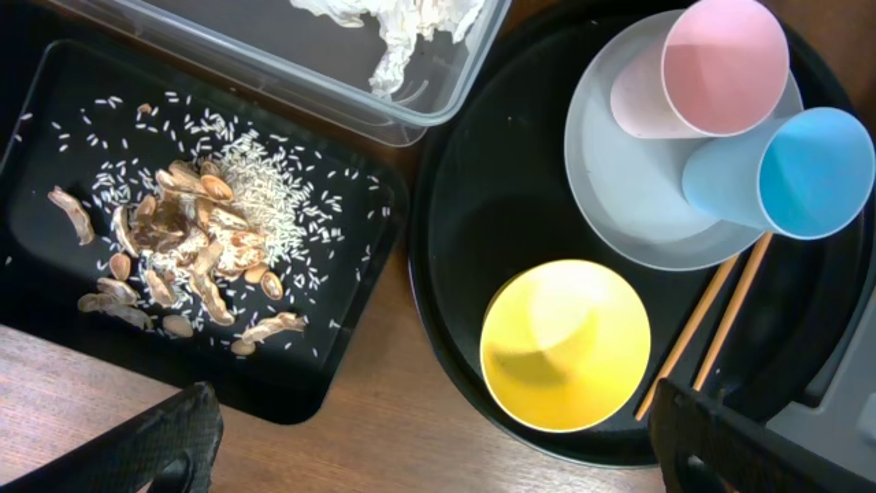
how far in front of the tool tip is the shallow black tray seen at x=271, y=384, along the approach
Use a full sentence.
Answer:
Looking down the gripper's axis, the fingertips are behind the shallow black tray seen at x=271, y=384 by 176 millimeters.
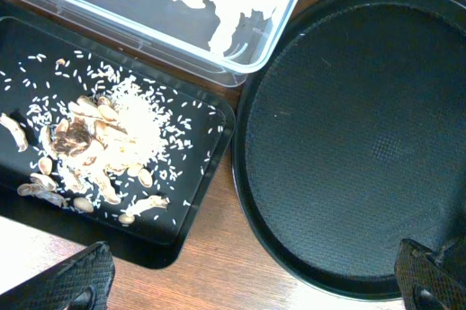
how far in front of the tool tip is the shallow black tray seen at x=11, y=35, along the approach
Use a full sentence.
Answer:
Looking down the gripper's axis, the fingertips are behind the shallow black tray seen at x=11, y=35 by 240 millimeters.
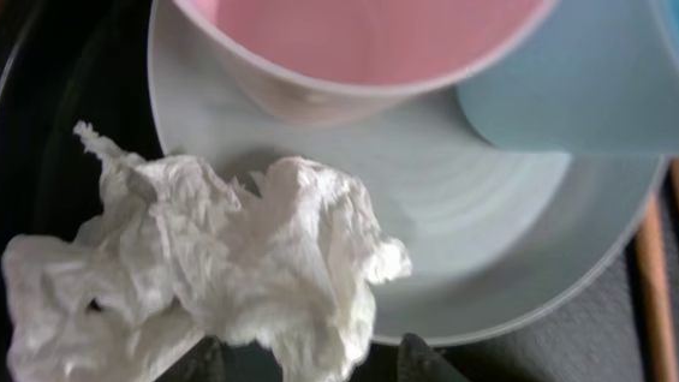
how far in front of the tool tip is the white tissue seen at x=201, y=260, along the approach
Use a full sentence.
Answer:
Looking down the gripper's axis, the fingertips are behind the white tissue seen at x=201, y=260 by 19 millimeters.
